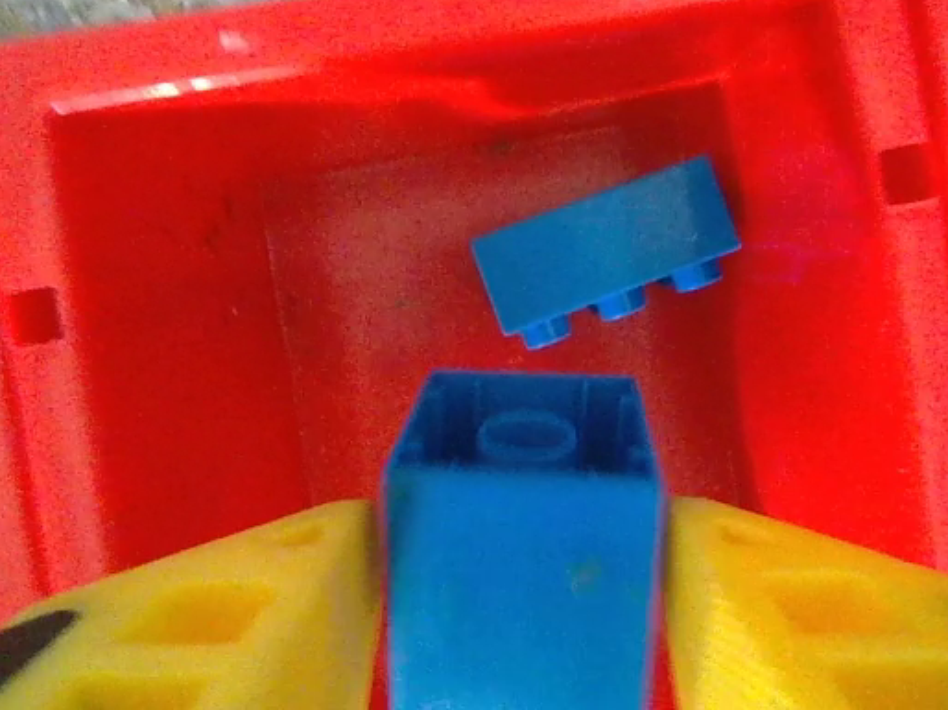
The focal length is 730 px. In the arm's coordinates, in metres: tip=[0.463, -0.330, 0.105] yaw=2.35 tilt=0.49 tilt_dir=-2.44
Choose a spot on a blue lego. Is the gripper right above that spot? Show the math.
Blue lego: pixel (528, 546)
Going straight down, the gripper lands at: (516, 540)
Error right in the picture ~ 0.001 m
Error up in the picture ~ 0.004 m
Picture right, in the arm's axes = (cos(yaw), sin(yaw)) = (cos(2.35), sin(2.35)) = (-0.703, 0.711)
Picture up, in the arm's axes = (-sin(yaw), cos(yaw)) = (-0.711, -0.703)
Move = error right * picture right + error up * picture up = 0.001 * (-0.703, 0.711) + 0.004 * (-0.711, -0.703) = (-0.004, -0.002) m
Goal = tip + move = (0.463, -0.330) + (-0.004, -0.002) = (0.459, -0.332) m
Distance to move = sqrt((-0.004)**2 + (-0.002)**2) = 0.004 m
Lined up (within 0.02 m)? 0.004 < 0.02, so yes
